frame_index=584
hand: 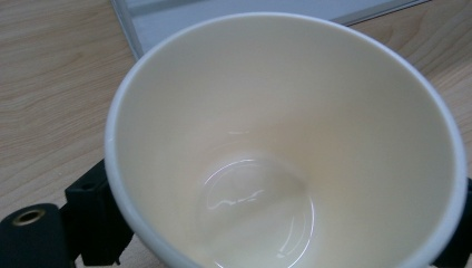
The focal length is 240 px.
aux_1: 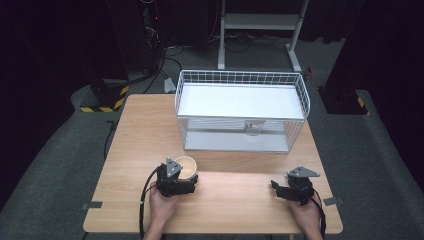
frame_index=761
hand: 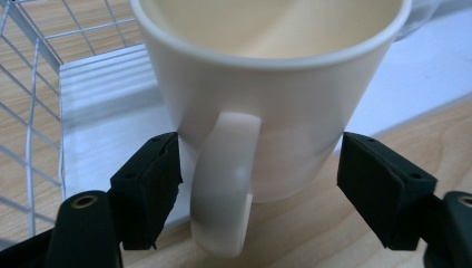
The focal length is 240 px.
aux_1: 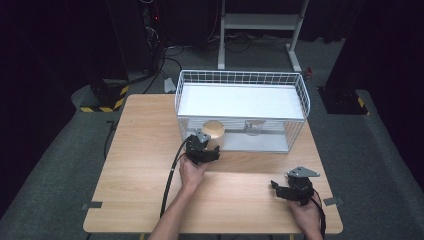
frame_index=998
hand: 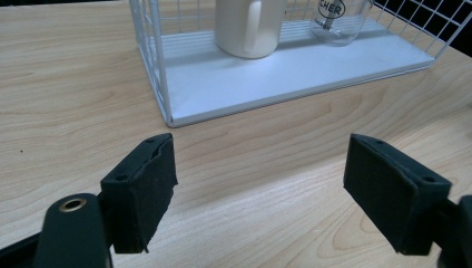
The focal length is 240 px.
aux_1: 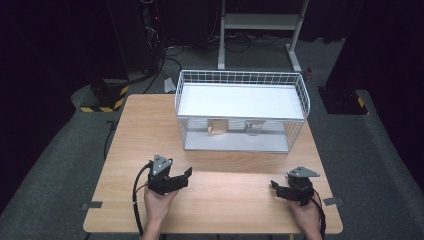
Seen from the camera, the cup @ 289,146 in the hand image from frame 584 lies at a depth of 12 centimeters.
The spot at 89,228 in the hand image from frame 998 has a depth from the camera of 6 centimeters.
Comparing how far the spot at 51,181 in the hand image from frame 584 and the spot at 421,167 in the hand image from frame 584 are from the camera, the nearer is the spot at 421,167 in the hand image from frame 584.
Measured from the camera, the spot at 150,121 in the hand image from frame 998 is 24 centimeters away.
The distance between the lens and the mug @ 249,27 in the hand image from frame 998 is 24 centimeters.
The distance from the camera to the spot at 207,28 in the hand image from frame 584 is 9 centimeters.
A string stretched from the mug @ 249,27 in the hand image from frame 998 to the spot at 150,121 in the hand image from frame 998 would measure 14 centimeters.
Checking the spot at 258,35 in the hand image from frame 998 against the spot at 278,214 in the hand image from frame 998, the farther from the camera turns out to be the spot at 258,35 in the hand image from frame 998.
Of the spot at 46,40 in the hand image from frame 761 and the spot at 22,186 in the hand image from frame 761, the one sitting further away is the spot at 46,40 in the hand image from frame 761.
